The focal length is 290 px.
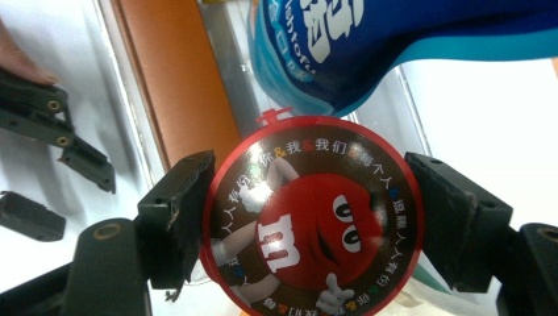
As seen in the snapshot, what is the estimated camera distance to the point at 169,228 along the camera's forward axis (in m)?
0.069

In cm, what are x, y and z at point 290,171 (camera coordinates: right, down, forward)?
(0.3, 0.4, 8.1)

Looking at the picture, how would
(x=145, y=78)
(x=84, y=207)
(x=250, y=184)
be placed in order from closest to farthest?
(x=250, y=184)
(x=145, y=78)
(x=84, y=207)

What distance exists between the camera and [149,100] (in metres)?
0.165

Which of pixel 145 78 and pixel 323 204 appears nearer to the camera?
pixel 323 204

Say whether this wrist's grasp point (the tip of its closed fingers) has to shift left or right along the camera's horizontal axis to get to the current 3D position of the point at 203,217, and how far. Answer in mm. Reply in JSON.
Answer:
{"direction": "left", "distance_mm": 31}

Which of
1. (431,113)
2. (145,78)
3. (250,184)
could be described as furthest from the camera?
(431,113)

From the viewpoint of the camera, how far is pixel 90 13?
0.740 ft

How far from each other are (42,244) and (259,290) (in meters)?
0.218

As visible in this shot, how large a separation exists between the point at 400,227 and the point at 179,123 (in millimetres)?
132

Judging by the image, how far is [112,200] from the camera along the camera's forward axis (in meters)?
0.221

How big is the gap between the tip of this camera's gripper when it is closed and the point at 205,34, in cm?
11.2

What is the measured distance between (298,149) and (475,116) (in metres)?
0.247

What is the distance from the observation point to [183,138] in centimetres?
16.7

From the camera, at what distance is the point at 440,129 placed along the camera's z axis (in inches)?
9.87

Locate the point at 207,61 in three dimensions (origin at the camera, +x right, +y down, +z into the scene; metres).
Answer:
(-0.042, -0.057, 0.170)

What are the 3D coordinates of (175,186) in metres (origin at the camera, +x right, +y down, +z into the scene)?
(-0.027, 0.008, 0.076)

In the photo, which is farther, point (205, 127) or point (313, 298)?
point (205, 127)

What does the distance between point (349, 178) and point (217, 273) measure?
1.85 inches

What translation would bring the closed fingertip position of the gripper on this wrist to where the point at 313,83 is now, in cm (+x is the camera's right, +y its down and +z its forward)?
(0.6, -3.7, 0.6)

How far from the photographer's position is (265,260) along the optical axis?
0.271 feet

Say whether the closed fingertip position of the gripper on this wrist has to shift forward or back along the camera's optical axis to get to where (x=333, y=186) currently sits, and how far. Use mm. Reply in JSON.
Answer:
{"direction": "back", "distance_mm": 31}

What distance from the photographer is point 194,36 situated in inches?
6.69

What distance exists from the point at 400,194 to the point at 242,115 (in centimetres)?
16.8

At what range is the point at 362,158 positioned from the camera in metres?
0.081

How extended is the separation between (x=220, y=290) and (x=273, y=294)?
6.46 inches

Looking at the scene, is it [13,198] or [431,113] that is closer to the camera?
[13,198]
